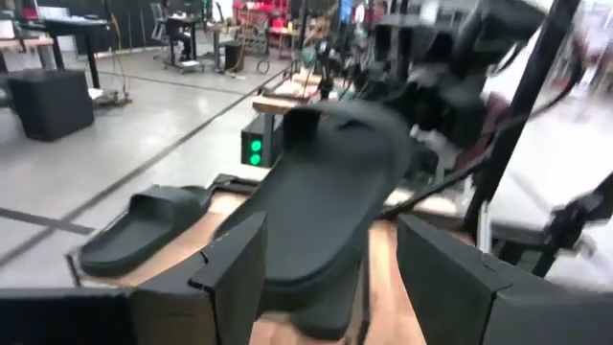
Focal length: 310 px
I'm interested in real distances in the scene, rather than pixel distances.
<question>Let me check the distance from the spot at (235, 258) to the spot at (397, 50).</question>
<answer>They're about 33.8 centimeters apart.</answer>
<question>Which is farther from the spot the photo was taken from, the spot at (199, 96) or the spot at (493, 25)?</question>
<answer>That's the spot at (199, 96).</answer>
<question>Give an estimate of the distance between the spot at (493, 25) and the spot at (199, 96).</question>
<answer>approx 509.8 centimeters</answer>
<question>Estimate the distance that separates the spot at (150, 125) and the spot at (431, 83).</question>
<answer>Straight line: 391.3 centimeters.</answer>
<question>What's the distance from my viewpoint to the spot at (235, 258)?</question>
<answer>About 7.2 centimeters from the camera.</answer>
